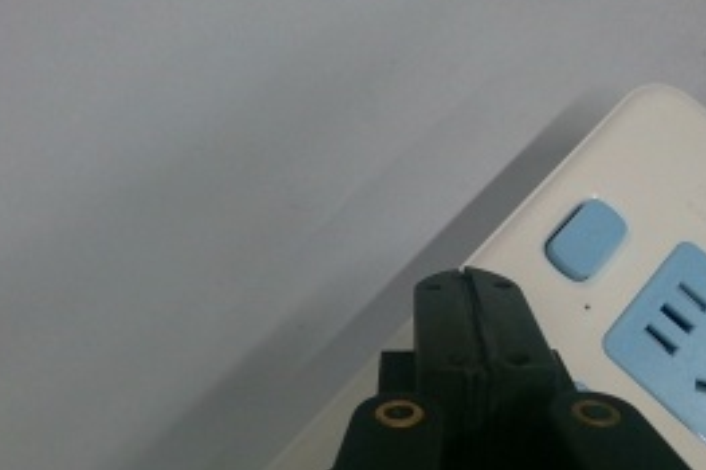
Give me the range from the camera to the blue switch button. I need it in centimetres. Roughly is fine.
approximately 13 centimeters
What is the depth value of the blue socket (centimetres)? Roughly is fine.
approximately 12 centimeters
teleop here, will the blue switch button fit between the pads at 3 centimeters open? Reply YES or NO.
YES
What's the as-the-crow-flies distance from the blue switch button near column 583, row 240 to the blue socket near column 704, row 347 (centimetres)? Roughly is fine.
approximately 3 centimeters
